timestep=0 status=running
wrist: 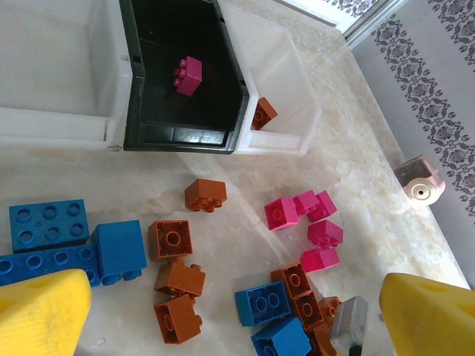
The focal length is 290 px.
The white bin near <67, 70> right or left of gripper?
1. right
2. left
2
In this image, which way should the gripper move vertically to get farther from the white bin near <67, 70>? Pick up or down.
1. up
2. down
2
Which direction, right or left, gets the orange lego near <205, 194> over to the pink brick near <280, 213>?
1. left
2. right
2
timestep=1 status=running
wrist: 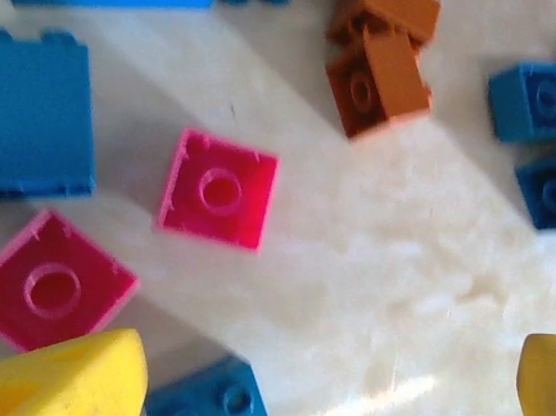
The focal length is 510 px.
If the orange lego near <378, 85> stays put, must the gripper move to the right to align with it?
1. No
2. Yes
2
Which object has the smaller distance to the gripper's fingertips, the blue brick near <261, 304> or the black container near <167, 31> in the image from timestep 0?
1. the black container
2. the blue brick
2
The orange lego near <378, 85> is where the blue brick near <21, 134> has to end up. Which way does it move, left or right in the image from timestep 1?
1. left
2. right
2
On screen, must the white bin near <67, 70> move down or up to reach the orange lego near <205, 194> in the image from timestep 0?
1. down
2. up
1
